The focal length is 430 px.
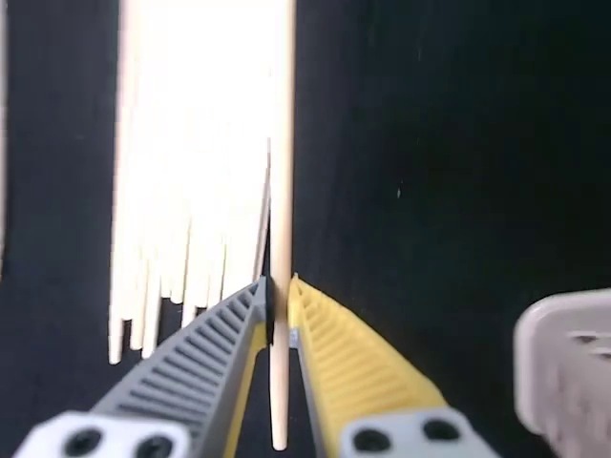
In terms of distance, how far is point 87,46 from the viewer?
183mm

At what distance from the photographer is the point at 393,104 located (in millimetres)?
182

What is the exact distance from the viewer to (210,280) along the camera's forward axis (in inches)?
8.01

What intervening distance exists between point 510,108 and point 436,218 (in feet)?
0.18

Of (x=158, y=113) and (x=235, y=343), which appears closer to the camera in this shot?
(x=235, y=343)

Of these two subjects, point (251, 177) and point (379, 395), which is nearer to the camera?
point (379, 395)

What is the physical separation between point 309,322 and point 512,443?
167 mm

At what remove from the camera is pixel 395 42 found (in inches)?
6.94

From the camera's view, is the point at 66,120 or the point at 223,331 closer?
the point at 223,331

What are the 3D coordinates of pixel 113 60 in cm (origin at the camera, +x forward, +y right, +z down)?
(18.4, -7.7, -6.9)

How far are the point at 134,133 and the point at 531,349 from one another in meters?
0.20

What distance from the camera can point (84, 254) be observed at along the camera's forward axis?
204mm

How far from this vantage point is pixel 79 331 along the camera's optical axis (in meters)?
0.21

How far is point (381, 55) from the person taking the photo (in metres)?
0.18

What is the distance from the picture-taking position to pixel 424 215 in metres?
0.19

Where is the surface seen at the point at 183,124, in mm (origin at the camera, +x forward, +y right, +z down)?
(187, -48, -43)

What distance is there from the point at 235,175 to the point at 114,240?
0.07 m

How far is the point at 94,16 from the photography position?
18.1cm

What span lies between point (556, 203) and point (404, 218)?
0.211 ft

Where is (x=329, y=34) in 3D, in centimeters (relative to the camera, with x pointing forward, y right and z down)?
(17.7, 1.4, -7.7)

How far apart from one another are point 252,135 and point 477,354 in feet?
0.48
